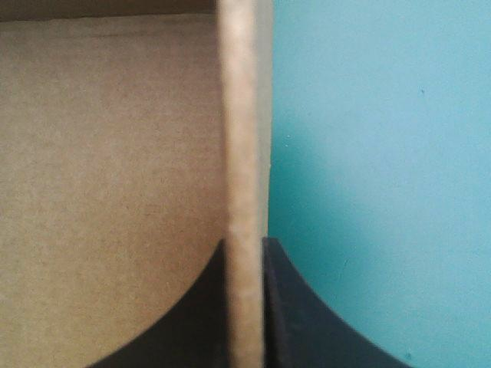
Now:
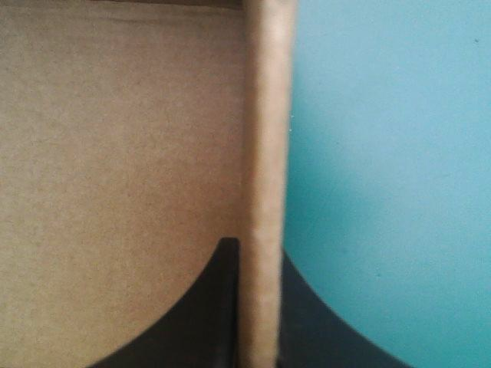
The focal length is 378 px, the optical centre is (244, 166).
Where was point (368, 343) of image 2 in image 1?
on the gripper
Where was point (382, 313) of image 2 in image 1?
[347, 290]
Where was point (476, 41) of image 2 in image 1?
[420, 89]
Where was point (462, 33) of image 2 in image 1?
[410, 84]
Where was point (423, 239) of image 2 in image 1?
[379, 232]
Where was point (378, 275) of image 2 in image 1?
[345, 259]
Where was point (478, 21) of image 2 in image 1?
[422, 76]
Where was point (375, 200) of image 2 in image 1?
[344, 200]
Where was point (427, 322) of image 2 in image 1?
[382, 300]
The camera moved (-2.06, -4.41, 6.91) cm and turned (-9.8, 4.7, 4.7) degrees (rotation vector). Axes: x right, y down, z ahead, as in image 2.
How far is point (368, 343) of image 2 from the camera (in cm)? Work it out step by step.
In image 1: it moves with the camera, so can't triangulate
Depth by eye ≈ 6.8 cm
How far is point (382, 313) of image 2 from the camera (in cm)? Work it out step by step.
In image 1: (347, 290)
Lens distortion: small
Corrected for the turn = (347, 290) rotated by (9.8, -4.7, -4.7) degrees = (318, 213)
Disparity in y = 213 − 313 = -100 px
Pixels from centre = 213 − 166 = 47 px
Depth = (focal length × move down − pixels from centre × move ahead) / disparity = (378 × (-4.41) − 47 × 6.91) / (-100) = (-1666.98 − 324.77) / (-100) = -1991.75 / (-100) = 19.9 cm
